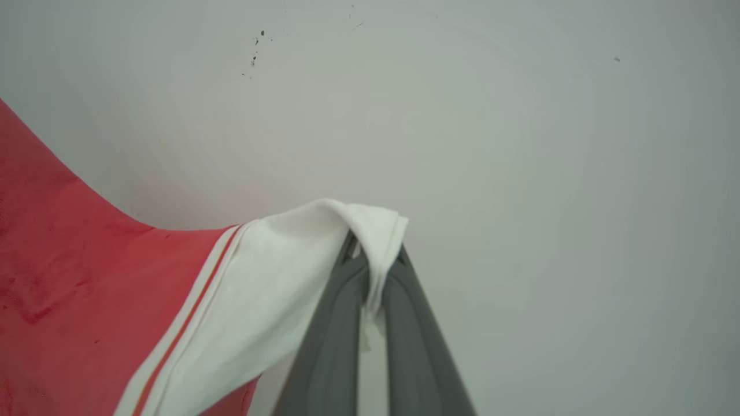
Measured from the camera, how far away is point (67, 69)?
12.40 inches

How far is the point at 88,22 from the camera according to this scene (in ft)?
0.95

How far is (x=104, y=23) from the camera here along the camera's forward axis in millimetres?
293

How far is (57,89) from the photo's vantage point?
32.3cm

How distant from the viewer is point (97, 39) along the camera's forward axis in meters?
0.30
